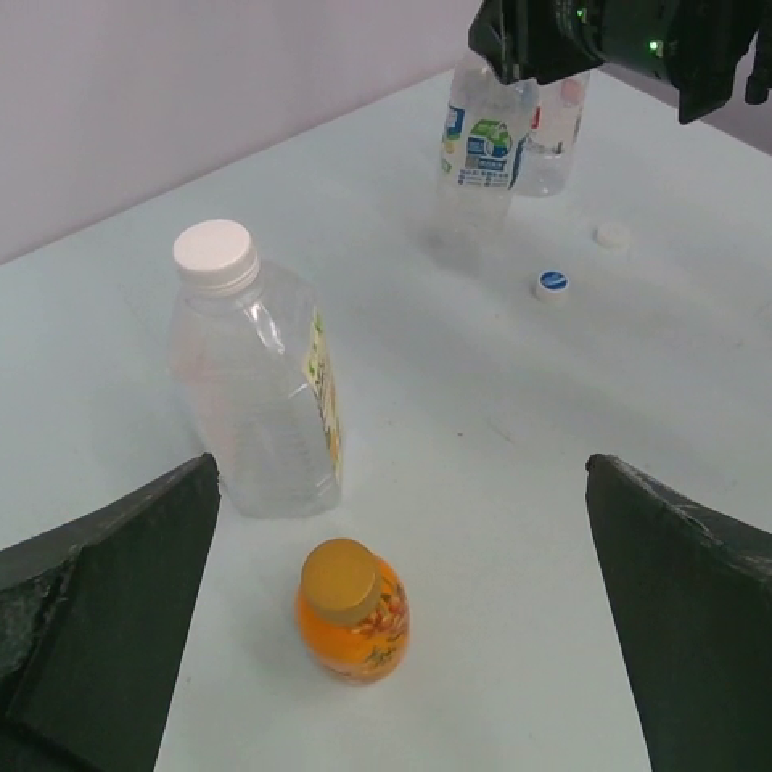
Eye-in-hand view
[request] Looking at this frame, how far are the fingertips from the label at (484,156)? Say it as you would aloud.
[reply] forty centimetres
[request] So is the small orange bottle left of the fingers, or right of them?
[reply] left
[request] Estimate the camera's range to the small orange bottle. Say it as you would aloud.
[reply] thirty-one centimetres
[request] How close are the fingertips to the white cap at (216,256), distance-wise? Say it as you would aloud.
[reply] nineteen centimetres
